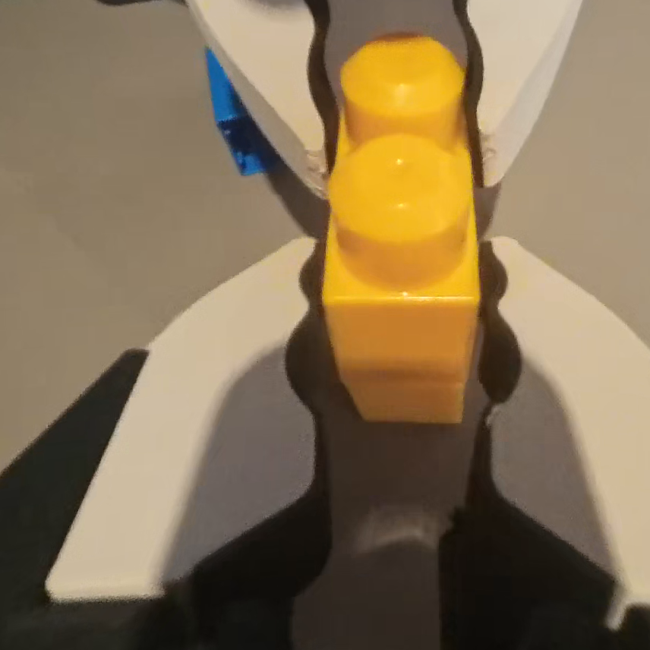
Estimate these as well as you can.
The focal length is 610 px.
<question>What's the camera depth reading for the point at column 57, row 36? I need it in cm.</question>
<answer>29.0</answer>
<question>How far is the point at column 575, row 405 away from the point at column 402, row 44? I need it in cm.</question>
<answer>8.3</answer>
<question>For my depth test, please say which of the point at column 648, row 221 and the point at column 575, row 492 is the farther object.</question>
<answer>point at column 648, row 221</answer>
<question>What distance is the point at column 575, row 405 from the camera at? I need it in cm.</question>
<answer>8.2</answer>
<question>Find the depth of the point at column 402, row 44. I need it in cm.</question>
<answer>12.3</answer>
<question>Is the point at column 209, row 352 or the point at column 350, row 324 the nearer one?</question>
<answer>point at column 209, row 352</answer>
